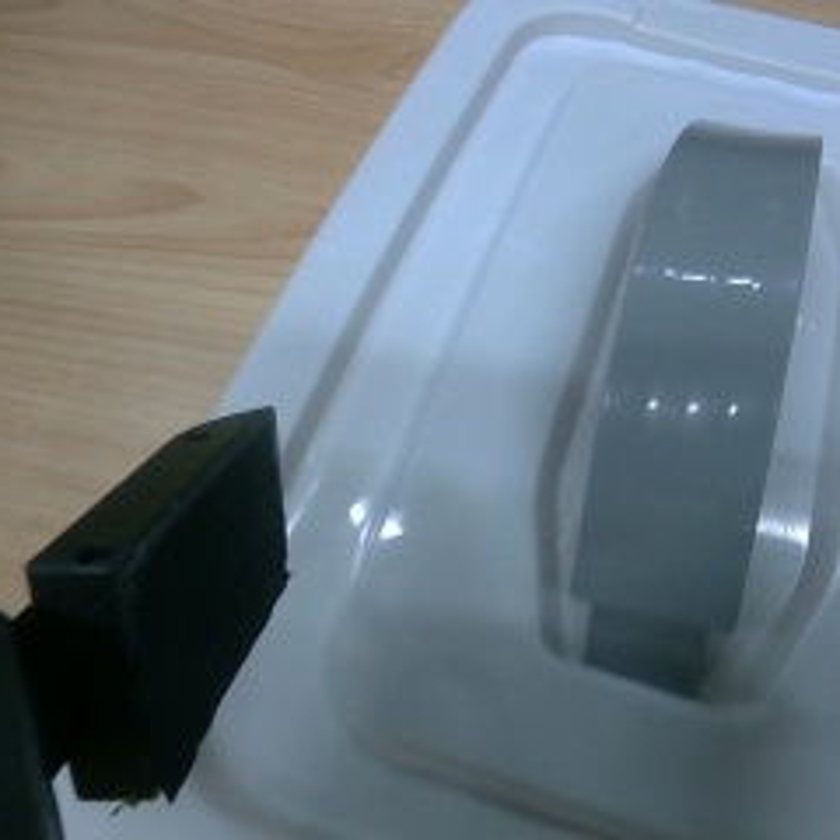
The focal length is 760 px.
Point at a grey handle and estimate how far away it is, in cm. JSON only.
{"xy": [694, 390], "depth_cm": 10.7}
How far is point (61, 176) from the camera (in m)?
0.18
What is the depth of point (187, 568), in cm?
7.2
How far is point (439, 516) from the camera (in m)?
0.14
